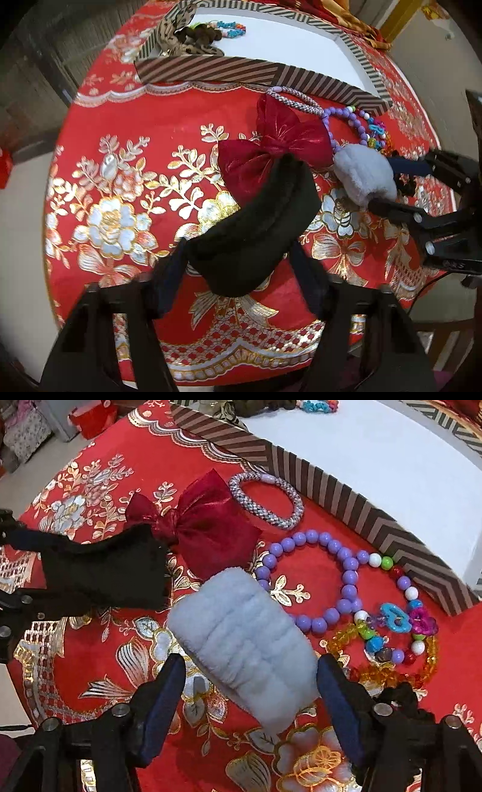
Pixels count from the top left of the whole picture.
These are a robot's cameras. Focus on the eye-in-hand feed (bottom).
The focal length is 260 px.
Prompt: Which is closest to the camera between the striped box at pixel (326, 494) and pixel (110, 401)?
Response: striped box at pixel (326, 494)

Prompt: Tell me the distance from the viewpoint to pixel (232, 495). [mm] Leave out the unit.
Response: 165

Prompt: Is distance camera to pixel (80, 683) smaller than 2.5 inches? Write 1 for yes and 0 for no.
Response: 0

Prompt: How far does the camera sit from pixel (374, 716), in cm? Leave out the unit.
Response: 6.9

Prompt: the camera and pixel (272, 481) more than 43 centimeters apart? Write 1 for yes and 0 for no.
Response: 0

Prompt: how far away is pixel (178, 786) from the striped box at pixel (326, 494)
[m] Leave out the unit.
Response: 0.211

